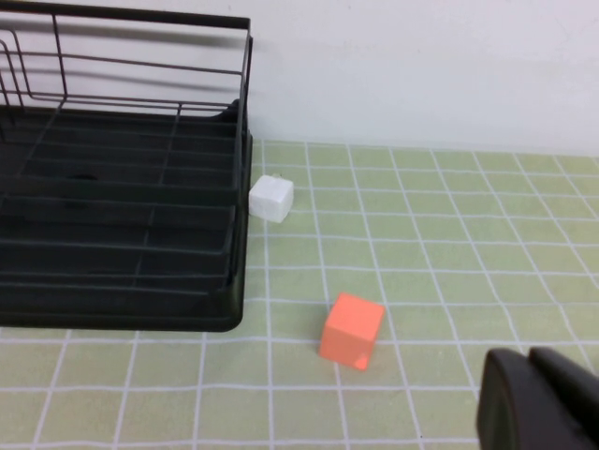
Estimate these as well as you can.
the orange cube @ (x=353, y=330) real width (millimetres) = 36
farther item, the orange cube @ (x=353, y=330) vs the small white cube @ (x=270, y=198) = small white cube
the green checked tablecloth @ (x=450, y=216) depth value (millimetres) = 540
